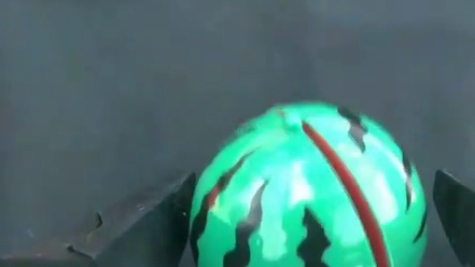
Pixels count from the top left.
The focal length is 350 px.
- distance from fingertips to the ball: 3.8 cm
